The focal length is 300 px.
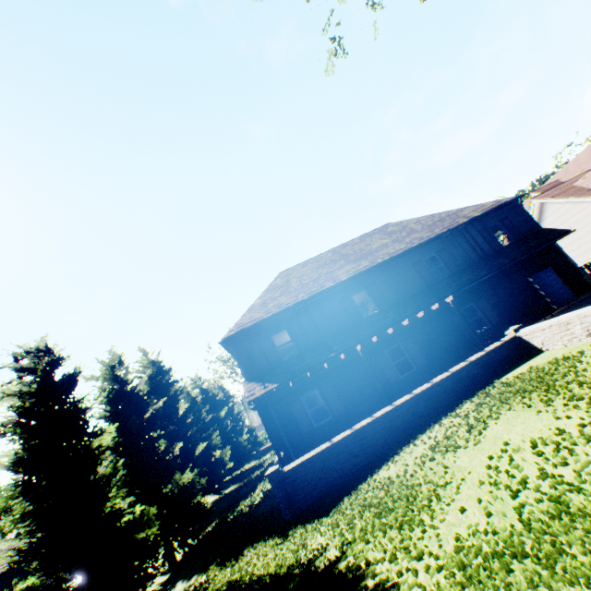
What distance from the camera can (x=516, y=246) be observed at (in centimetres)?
1756

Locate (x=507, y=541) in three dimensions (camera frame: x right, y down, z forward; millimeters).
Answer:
(2631, 3055, 3668)

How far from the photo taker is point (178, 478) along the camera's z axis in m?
16.7

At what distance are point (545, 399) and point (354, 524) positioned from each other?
501cm

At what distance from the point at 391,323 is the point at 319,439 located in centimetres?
665

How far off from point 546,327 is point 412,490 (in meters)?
7.25

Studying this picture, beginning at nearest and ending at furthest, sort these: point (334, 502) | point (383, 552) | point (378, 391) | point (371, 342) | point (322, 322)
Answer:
point (383, 552)
point (334, 502)
point (371, 342)
point (378, 391)
point (322, 322)

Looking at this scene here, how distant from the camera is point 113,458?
14570 millimetres

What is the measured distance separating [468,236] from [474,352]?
7678 millimetres

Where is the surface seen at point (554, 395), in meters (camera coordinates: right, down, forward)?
(5.64, 2.18, 6.43)

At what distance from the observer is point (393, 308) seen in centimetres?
1614

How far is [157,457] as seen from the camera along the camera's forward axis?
50.0ft

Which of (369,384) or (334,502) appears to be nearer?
(334,502)

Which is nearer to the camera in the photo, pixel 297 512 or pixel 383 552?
pixel 383 552

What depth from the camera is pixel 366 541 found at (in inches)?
227

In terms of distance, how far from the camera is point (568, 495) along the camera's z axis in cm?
375

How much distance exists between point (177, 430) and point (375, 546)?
18.5m

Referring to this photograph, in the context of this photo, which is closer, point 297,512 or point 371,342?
point 297,512

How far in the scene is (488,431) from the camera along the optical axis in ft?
22.1

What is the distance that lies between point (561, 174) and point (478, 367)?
130 feet

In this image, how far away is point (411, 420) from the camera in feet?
32.1

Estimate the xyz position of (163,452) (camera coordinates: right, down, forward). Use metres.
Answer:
(-6.73, 8.01, 15.12)

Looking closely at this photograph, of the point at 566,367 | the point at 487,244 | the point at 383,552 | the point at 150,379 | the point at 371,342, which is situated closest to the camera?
the point at 383,552
